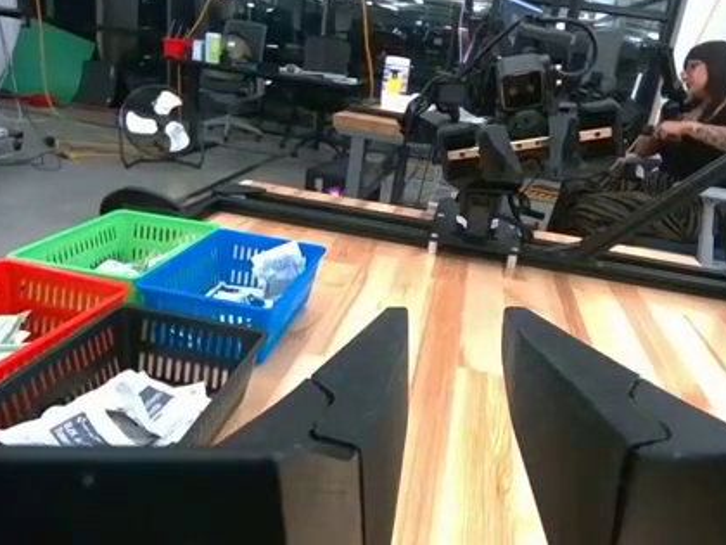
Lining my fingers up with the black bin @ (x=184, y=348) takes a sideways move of 0.17 m left.
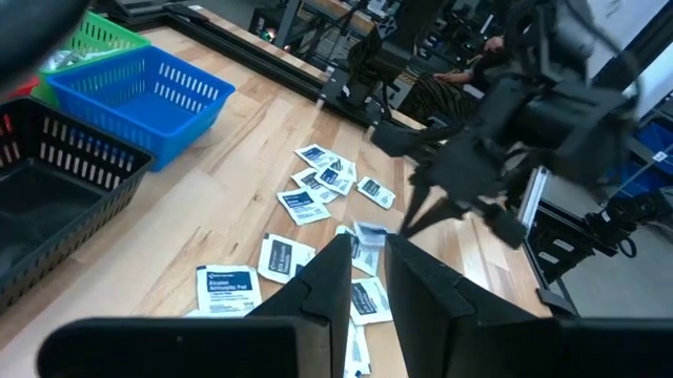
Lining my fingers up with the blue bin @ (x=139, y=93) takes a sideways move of 0.25 m left.
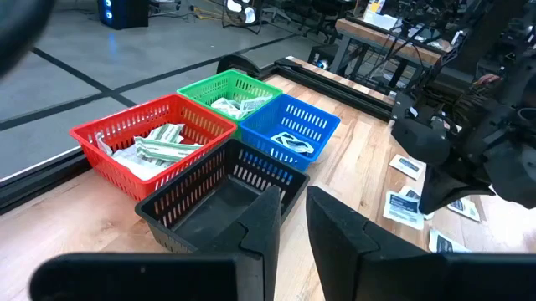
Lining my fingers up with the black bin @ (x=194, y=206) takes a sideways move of 0.09 m left.
